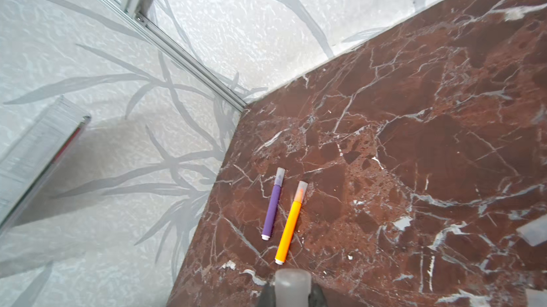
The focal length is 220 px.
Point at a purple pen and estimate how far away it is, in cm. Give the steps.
Location: (271, 211)
Endpoints: (265, 240), (282, 168)
Span in pixels = √((282 - 265)² + (240 - 168)²) = 74 px
Actual span ≈ 13.6 cm
Depth = focal length · actual span / span in pixels = 220 · 13.6 / 74 = 40.4 cm
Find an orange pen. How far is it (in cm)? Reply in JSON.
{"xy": [285, 242], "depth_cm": 36.3}
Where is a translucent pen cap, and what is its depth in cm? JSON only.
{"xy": [302, 186], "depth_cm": 39.6}
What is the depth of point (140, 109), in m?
0.615
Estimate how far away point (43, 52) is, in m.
0.495
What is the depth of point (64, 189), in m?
0.498
